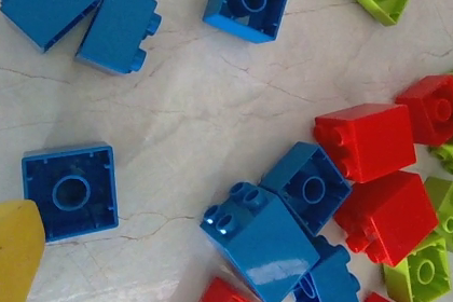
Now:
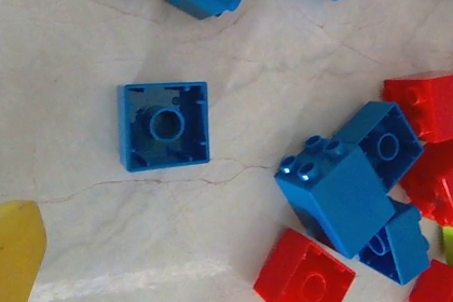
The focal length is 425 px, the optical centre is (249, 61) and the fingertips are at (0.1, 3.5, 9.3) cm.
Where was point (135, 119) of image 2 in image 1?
[36, 190]
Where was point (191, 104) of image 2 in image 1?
[98, 168]
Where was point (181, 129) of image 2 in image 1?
[87, 196]
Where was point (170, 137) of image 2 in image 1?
[75, 205]
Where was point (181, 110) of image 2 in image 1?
[86, 177]
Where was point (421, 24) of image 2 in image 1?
[353, 56]
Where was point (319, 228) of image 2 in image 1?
[243, 278]
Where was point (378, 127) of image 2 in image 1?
[302, 171]
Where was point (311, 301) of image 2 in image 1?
out of view
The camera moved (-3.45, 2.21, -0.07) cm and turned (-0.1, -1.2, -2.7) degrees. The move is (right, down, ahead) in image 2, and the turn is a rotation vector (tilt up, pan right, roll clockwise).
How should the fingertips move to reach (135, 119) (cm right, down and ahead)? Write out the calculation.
Same point in image 1: (36, 190)
Lens distortion: small
Without the rotation = (36, 190) rotated by (0.1, 1.2, 2.7) degrees = (41, 178)
Disparity in x = 41 - 135 = -94 px
Pixels from centre = 41 - 249 = -208 px
Depth = (focal length * move right - pixels from centre * move ahead) / disparity = (425 * (-3.45) - (-208) * (-0.07)) / (-94) = (-1466.25 - 14.56) / (-94) = -1480.81 / (-94) = 15.8 cm
Right of the camera = (x - centre x) * depth / focal length = (135 - 249) * 15.8 / 425 = -4.2 cm
Down from the camera = (y - centre y) * depth / focal length = (119 - 61) * 15.8 / 425 = 2.2 cm
From the fingertips = (right, down, depth) - fingertips = (-4.2, 2.2, 15.8) - (0.1, 3.5, 9.3) = (-4.3, -1.3, 6.5) cm
Between the fingers? no
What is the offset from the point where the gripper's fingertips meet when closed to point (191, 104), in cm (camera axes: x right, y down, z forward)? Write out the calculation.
Same point in image 1: (98, 168)
Lens distortion: small
Without the rotation = (98, 168) rotated by (0.1, 1.2, 2.7) degrees = (103, 159)
Disparity in x = 103 - 191 = -88 px
Pixels from centre = 103 - 249 = -146 px
Depth = (focal length * move right - pixels from centre * move ahead) / disparity = (425 * (-3.45) - (-146) * (-0.07)) / (-88) = (-1466.25 - 10.22) / (-88) = -1476.47 / (-88) = 16.8 cm
Right of the camera = (x - centre x) * depth / focal length = (191 - 249) * 16.8 / 425 = -2.3 cm
Down from the camera = (y - centre y) * depth / focal length = (104 - 61) * 16.8 / 425 = 1.7 cm
From the fingertips = (right, down, depth) - fingertips = (-2.3, 1.7, 16.8) - (0.1, 3.5, 9.3) = (-2.4, -1.8, 7.5) cm
Between the fingers? no
